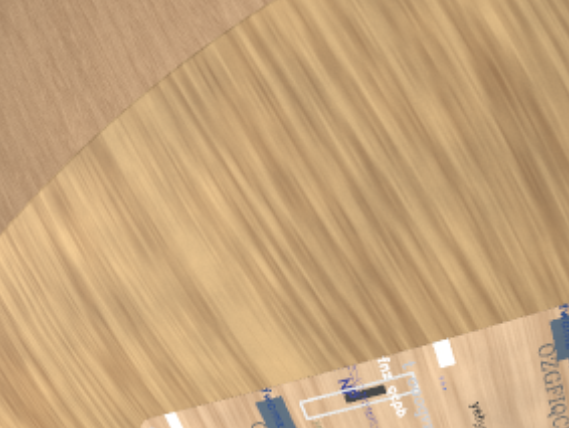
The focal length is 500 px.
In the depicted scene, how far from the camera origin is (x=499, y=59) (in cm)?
19.8

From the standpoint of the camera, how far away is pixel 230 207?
236mm

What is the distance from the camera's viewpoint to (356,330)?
23.0 cm

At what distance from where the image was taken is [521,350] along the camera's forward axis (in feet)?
0.692

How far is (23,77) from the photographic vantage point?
1255 mm

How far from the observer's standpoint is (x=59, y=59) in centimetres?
122.0

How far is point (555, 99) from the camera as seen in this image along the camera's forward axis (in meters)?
0.194
